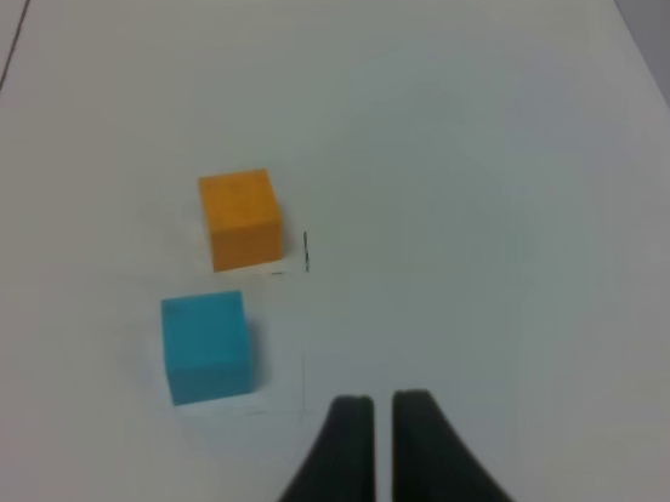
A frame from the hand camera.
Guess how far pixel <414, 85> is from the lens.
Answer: It's 546mm away.
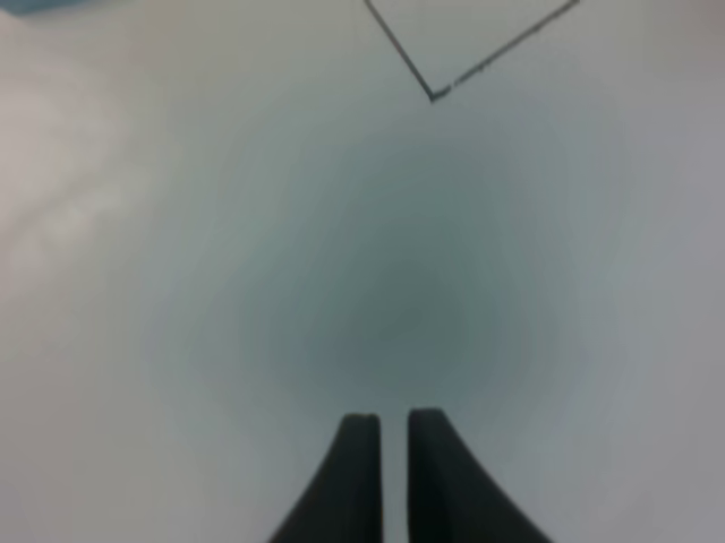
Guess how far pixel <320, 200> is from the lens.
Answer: It's 292mm away.
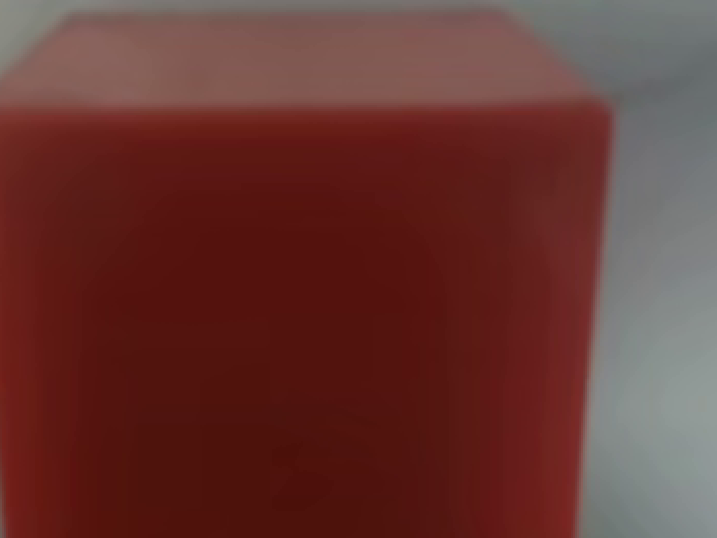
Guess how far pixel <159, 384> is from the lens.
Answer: It's 82mm away.
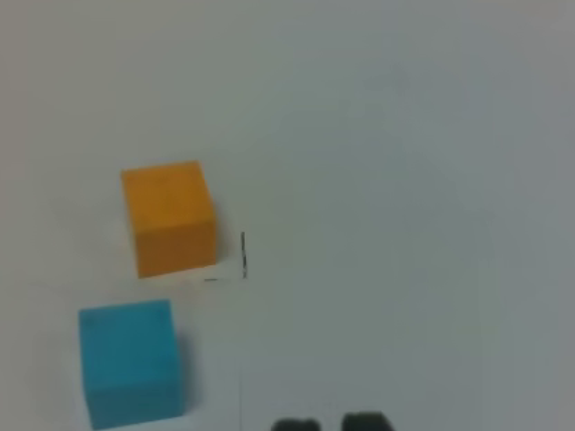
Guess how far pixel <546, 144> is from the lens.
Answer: It's 510mm away.
